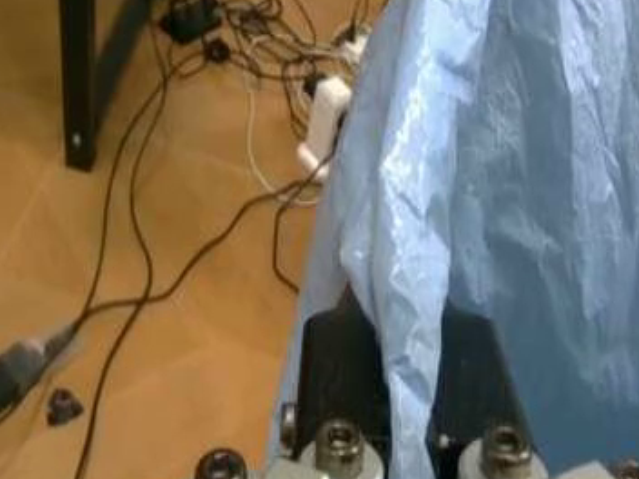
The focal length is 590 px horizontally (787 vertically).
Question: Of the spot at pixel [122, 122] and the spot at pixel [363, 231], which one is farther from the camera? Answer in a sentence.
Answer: Of the two, the spot at pixel [363, 231] and the spot at pixel [122, 122], the farther is the spot at pixel [122, 122].

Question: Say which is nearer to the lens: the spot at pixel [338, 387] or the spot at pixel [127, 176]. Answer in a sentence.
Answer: From the camera's viewpoint, the closer of the spot at pixel [338, 387] and the spot at pixel [127, 176] is the spot at pixel [338, 387].

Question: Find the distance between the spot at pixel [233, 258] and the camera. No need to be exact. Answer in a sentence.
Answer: From the viewpoint of this photo, the spot at pixel [233, 258] is 1.20 meters away.

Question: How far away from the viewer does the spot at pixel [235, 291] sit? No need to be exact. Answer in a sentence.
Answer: The camera sees the spot at pixel [235, 291] at a depth of 1.15 meters.

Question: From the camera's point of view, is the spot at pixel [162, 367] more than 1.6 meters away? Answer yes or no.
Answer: no

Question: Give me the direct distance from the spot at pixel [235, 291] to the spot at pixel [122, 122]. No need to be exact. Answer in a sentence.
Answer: The direct distance between the spot at pixel [235, 291] and the spot at pixel [122, 122] works out to 0.44 meters.

